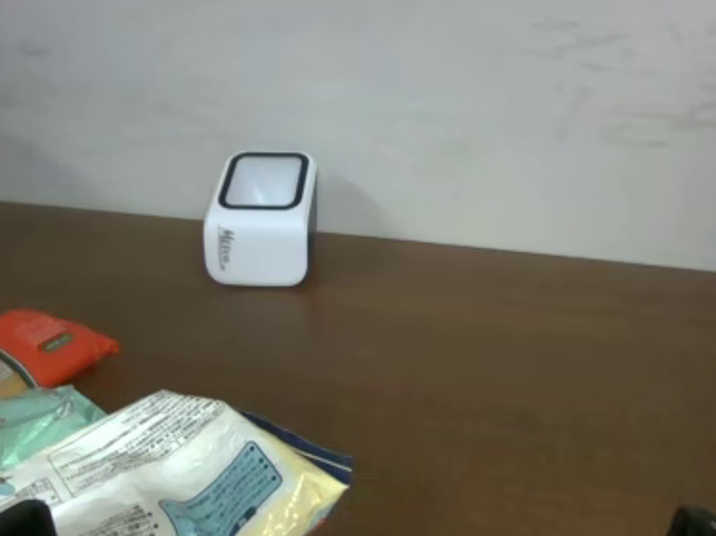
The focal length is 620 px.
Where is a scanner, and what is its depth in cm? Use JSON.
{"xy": [262, 216], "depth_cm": 53.0}
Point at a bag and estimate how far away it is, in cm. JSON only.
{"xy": [134, 512], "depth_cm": 26.9}
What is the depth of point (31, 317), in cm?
43.0
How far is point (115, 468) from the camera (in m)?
0.299
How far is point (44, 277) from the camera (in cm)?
57.2
